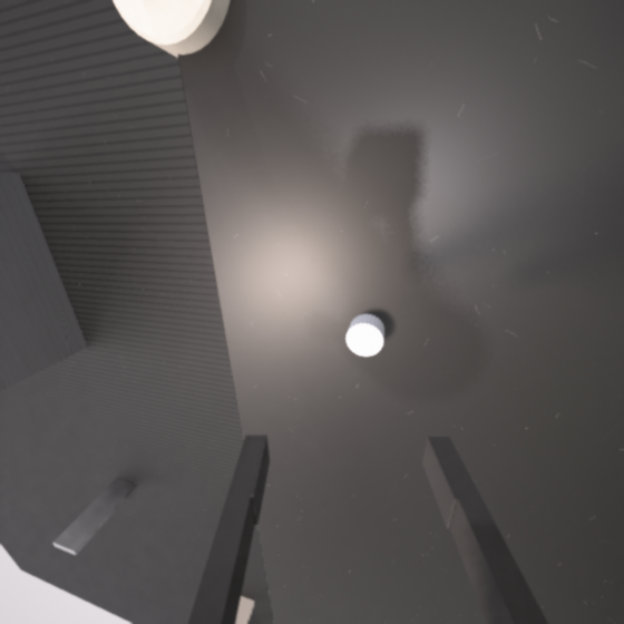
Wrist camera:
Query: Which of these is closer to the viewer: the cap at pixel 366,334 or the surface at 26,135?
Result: the cap at pixel 366,334
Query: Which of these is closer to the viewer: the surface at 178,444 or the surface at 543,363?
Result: the surface at 543,363
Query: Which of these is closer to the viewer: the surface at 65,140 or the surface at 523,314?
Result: the surface at 523,314
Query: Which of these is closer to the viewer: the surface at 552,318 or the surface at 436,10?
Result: the surface at 436,10
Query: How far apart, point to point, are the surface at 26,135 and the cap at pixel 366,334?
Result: approx. 159.7 centimetres
